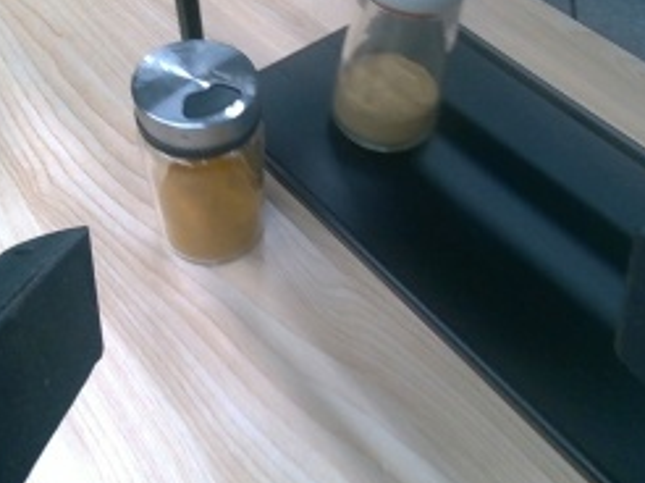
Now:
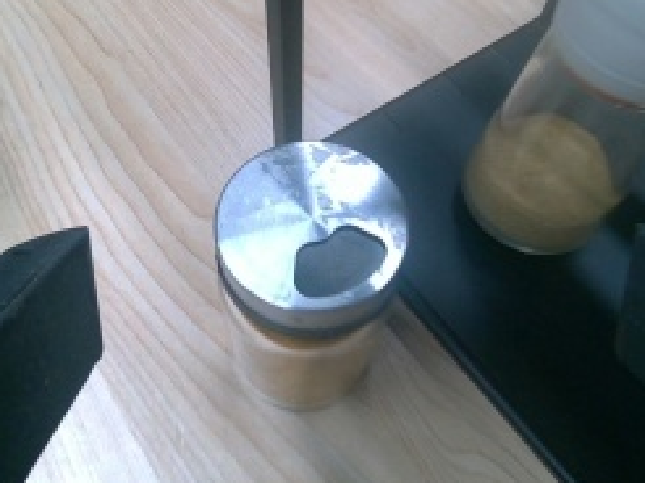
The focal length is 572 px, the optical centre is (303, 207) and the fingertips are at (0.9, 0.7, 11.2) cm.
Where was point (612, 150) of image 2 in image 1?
[417, 58]
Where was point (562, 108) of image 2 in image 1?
[382, 35]
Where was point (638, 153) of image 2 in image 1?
[435, 59]
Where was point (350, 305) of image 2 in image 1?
[218, 124]
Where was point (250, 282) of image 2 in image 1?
[153, 113]
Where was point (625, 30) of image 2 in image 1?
out of view
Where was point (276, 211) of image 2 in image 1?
[172, 75]
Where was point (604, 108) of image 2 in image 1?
[403, 24]
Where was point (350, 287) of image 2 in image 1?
[217, 113]
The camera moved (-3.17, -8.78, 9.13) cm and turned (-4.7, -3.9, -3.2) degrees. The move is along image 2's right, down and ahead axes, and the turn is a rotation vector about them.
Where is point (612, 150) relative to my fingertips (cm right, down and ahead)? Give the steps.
In image 1: (417, 58)
Lens distortion: small
Corrected for the turn = (417, 58) rotated by (4.7, 3.9, 3.2) degrees = (471, 12)
Disparity in x = 471 - 612 = -141 px
Pixels from centre = 471 - 303 = 168 px
Depth = (focal length * move right - pixels from centre * move ahead) / disparity = (572 * (-3.17) - 168 * 9.13) / (-141) = (-1813.24 - 1533.84) / (-141) = -3347.08 / (-141) = 23.7 cm
Right of the camera = (x - centre x) * depth / focal length = (612 - 303) * 23.7 / 572 = 12.8 cm
Down from the camera = (y - centre y) * depth / focal length = (150 - 207) * 23.7 / 572 = -2.4 cm
Offset = (right, down, depth) - fingertips = (12.8, -2.4, 23.7) - (0.9, 0.7, 11.2) = (11.9, -3.1, 12.5) cm
Between the fingers? no
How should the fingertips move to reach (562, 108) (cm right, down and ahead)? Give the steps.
In image 1: (382, 35)
Lens distortion: small
Corrected for the turn = (382, 35) rotated by (4.7, 3.9, 3.2) degrees = (436, -14)
Disparity in x = 436 - 562 = -126 px
Pixels from centre = 436 - 303 = 133 px
Depth = (focal length * move right - pixels from centre * move ahead) / disparity = (572 * (-3.17) - 133 * 9.13) / (-126) = (-1813.24 - 1214.29) / (-126) = -3027.53 / (-126) = 24.0 cm
Right of the camera = (x - centre x) * depth / focal length = (562 - 303) * 24.0 / 572 = 10.9 cm
Down from the camera = (y - centre y) * depth / focal length = (108 - 207) * 24.0 / 572 = -4.2 cm
Offset = (right, down, depth) - fingertips = (10.9, -4.2, 24.0) - (0.9, 0.7, 11.2) = (10.0, -4.9, 12.8) cm
Between the fingers? no
